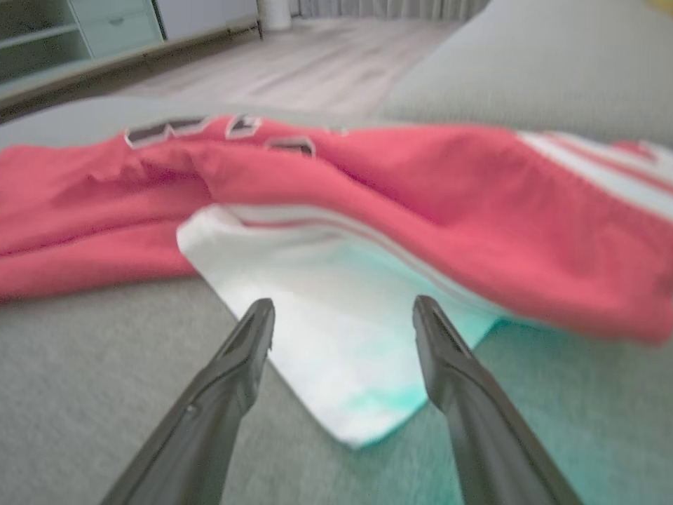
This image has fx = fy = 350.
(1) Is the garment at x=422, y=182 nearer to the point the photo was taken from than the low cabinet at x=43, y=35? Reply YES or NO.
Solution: YES
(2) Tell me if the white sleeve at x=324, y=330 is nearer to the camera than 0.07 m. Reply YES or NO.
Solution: NO
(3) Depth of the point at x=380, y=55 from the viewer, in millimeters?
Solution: Maybe 2183 mm.
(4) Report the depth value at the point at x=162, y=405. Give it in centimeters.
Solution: Looks like 12 cm.
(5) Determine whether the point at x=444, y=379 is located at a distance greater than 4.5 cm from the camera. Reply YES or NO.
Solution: YES
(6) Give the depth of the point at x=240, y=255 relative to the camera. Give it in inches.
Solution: 6 in.
